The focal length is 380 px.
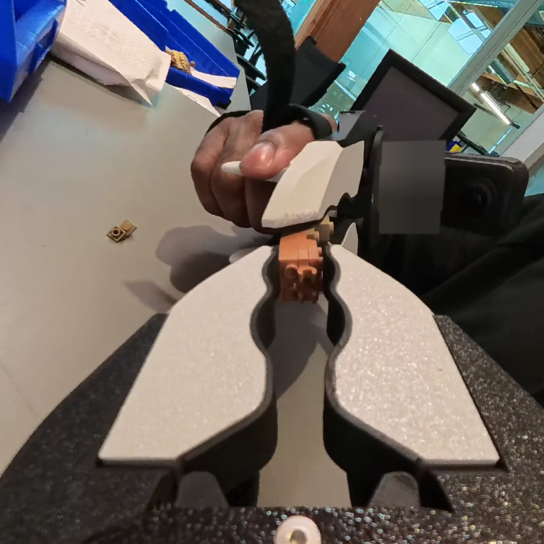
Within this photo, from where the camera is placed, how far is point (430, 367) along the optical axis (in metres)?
0.08

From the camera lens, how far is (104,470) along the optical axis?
0.06m

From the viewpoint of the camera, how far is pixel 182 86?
757mm

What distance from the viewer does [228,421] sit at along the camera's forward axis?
68 mm

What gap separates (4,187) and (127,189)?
0.279ft

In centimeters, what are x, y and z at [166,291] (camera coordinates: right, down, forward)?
(-6.3, 1.3, 24.3)

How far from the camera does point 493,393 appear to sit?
0.229ft

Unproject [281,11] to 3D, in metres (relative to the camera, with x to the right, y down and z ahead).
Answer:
(0.005, -0.098, 0.146)

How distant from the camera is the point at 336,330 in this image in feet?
0.33

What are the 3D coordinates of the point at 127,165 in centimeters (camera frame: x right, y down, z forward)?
(-11.8, -8.8, 33.3)

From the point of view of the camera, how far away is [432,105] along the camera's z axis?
83.5cm

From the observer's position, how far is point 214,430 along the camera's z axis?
0.07 metres

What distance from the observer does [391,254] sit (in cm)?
43.5
